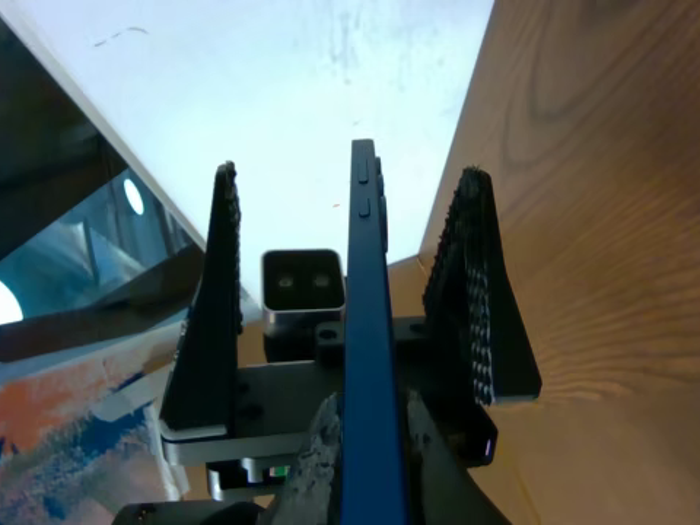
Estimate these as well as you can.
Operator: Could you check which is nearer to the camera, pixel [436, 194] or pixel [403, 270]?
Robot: I'd say pixel [436, 194].
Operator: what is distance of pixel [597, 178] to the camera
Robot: Depth: 37.2cm.
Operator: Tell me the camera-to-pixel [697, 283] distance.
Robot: 30.8cm or so.
